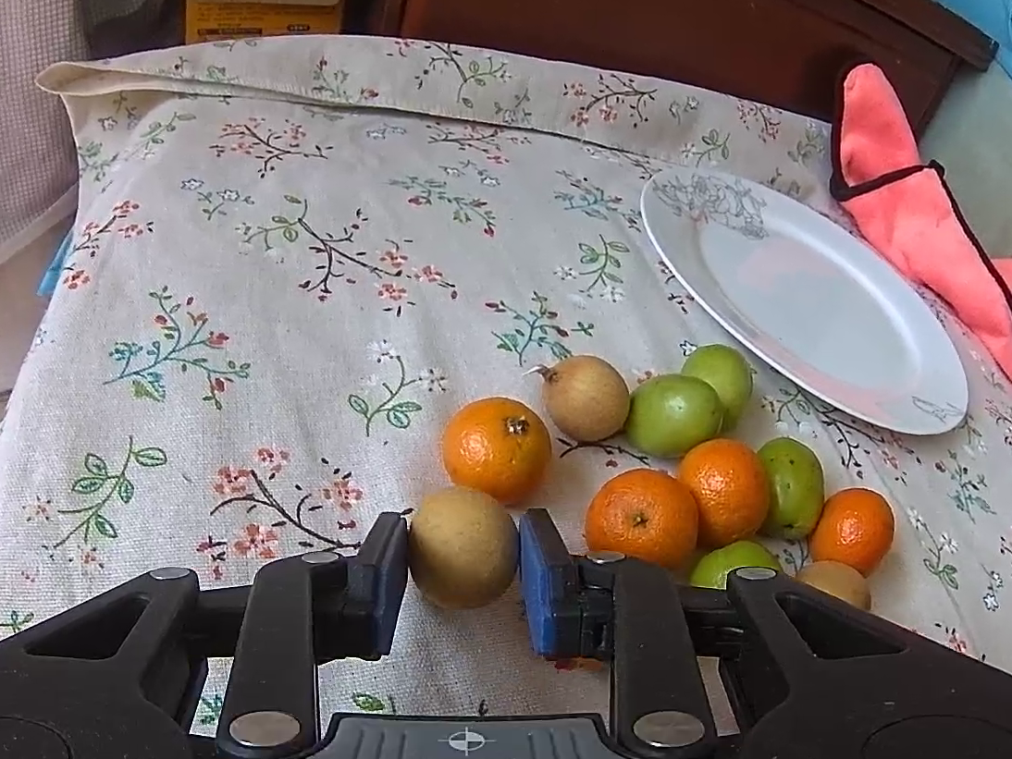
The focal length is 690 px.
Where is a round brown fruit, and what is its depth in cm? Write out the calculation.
Position in the image: (465, 556)
Opposite edges: (461, 487), (465, 607)
Span in pixels = √((465 − 461)² + (607 − 487)²) = 120 px
Real span ≈ 2.6 cm
Distance = focal length × real span / span in pixels = 690 × 2.6 / 120 = 14.9 cm
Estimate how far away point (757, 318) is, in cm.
29.5
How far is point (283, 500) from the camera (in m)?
0.183
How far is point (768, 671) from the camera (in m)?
0.071
